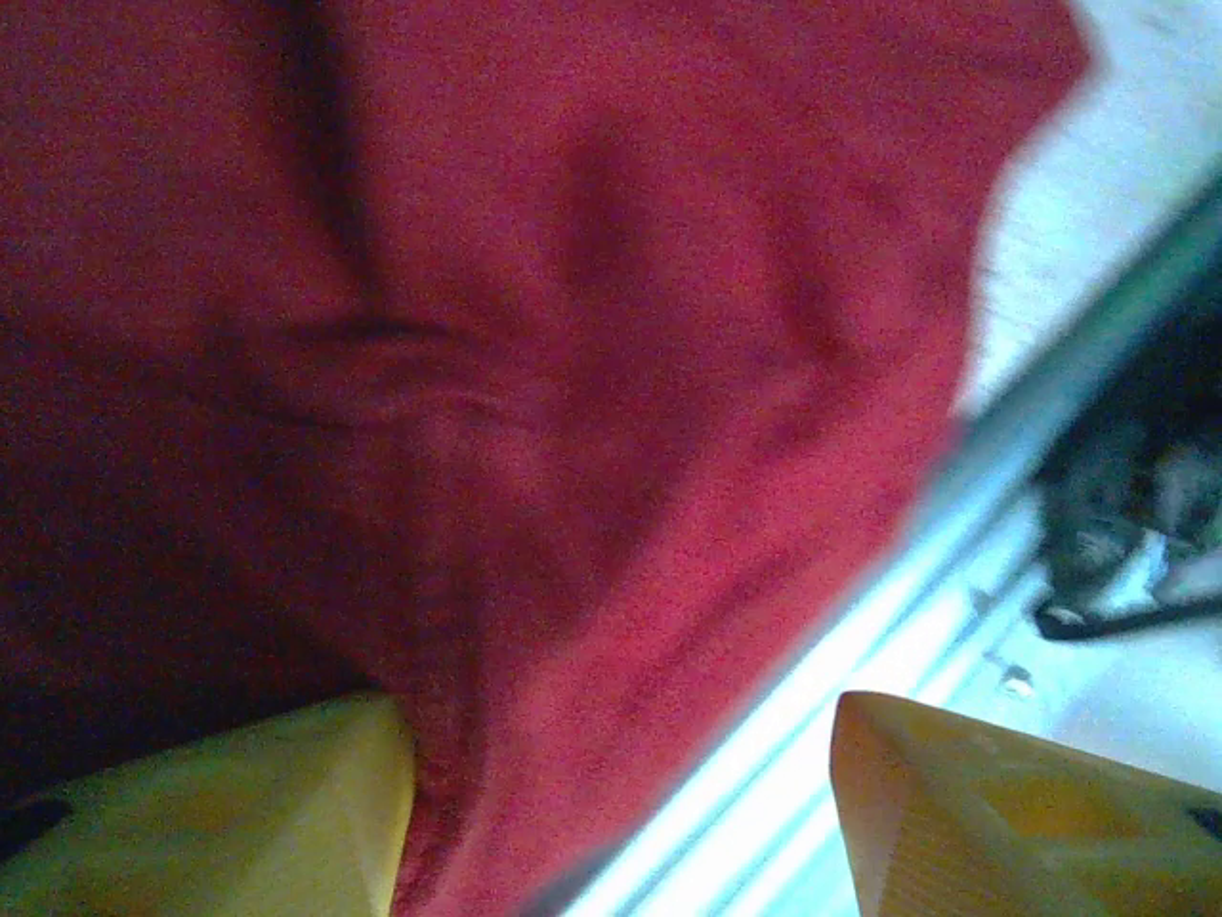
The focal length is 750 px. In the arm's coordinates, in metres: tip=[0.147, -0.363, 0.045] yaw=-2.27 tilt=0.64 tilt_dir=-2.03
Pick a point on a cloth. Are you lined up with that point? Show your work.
Cloth: at (485, 362)
Going straight down, the gripper lands at: (516, 633)
Error right in the image ≈ -0.001 m
Error up in the image ≈ 0.042 m
Image right, in the arm's axes = (cos(yaw), sin(yaw)) = (cos(-2.27), sin(-2.27)) = (-0.644, -0.765)
Image up, in the arm's axes = (-sin(yaw), cos(yaw)) = (0.765, -0.644)
Move = error right * image right + error up * image up = -0.001 * (-0.644, -0.765) + 0.042 * (0.765, -0.644) = (0.033, -0.026) m
New position = tip + move = (0.147, -0.363) + (0.033, -0.026) = (0.180, -0.389) m
Distance to move = sqrt(0.033^2 + (-0.026)^2) = 0.042 m
Lined up (within 0.02 m)? 0.042 >= 0.02, so no
